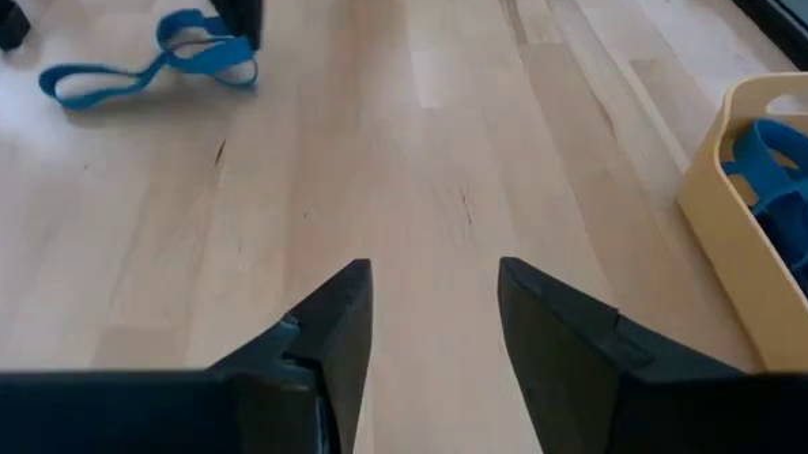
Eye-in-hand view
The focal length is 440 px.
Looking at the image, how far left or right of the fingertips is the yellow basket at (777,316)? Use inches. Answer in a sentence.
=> Compared with the fingertips, the yellow basket at (777,316) sits off to the side by 7.0 inches right.
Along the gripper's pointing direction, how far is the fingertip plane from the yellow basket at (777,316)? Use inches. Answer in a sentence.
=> The remaining forward travel before the fingers are even with the yellow basket at (777,316) is 3.3 inches.
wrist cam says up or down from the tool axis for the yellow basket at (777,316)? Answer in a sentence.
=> For the jaws to point directly at the yellow basket at (777,316), the camera frame direction is down.
